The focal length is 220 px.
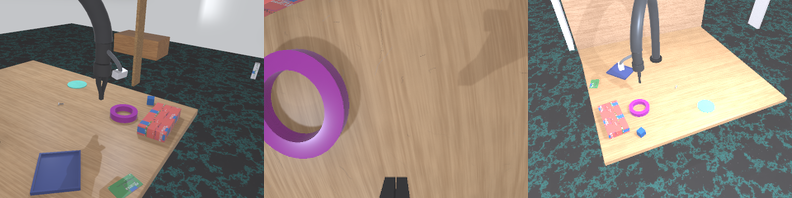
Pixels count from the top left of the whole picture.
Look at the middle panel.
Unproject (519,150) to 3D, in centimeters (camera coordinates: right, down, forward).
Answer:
(15.4, 6.8, 24.3)

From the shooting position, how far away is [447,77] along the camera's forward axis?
0.22m

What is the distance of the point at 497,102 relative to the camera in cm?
22.7

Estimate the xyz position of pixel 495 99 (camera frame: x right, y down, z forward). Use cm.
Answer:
(10.8, 0.2, 22.6)

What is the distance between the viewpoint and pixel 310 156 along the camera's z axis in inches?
8.61

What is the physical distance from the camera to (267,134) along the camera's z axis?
21.4 centimetres

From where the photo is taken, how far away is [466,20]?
0.20m

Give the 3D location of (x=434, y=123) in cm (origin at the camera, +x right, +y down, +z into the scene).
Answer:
(4.1, 2.6, 23.3)

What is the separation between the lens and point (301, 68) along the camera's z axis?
0.20 meters

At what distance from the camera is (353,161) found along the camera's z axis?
246 millimetres

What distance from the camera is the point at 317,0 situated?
200mm

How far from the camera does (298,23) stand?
206 mm
